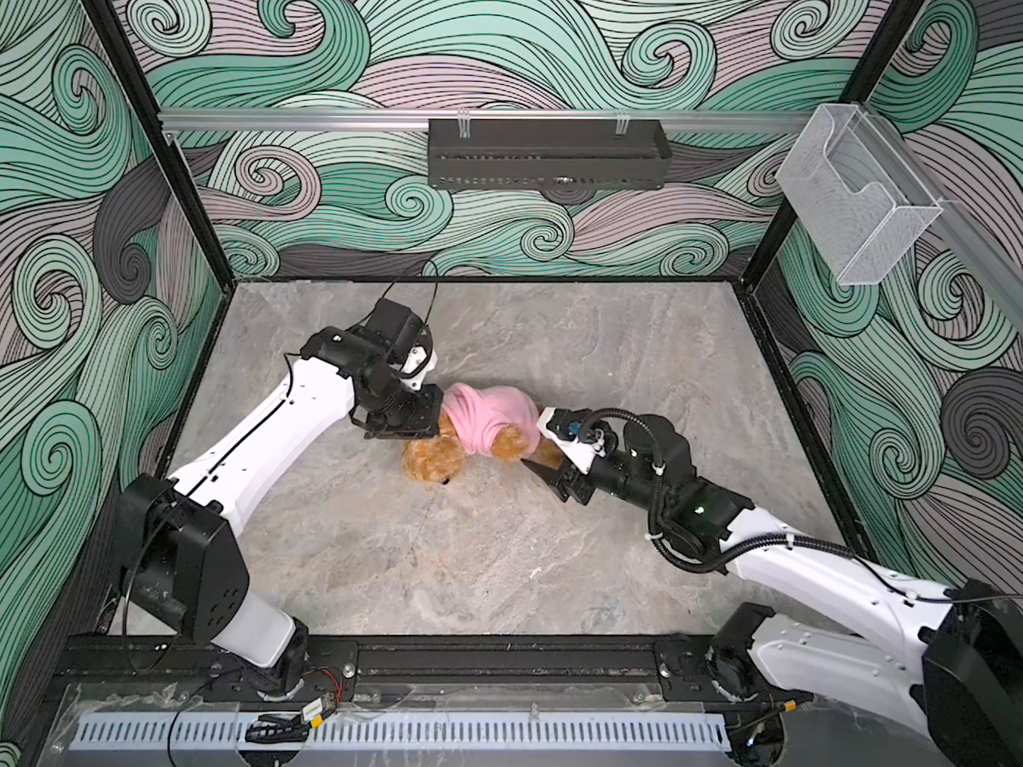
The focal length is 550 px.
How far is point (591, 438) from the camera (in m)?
0.656
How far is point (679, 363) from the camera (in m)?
1.091
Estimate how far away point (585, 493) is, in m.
0.728
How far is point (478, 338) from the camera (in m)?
1.134
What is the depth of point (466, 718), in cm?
71.9
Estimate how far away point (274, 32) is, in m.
0.873
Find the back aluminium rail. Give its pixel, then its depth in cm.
(167, 119), 96.3 cm
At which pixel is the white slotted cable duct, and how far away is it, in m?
(705, 730), 0.708 m
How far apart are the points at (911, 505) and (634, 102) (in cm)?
77.5
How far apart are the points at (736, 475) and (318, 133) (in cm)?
95.4
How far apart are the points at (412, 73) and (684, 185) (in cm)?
57.2
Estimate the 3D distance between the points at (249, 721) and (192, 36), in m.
0.998
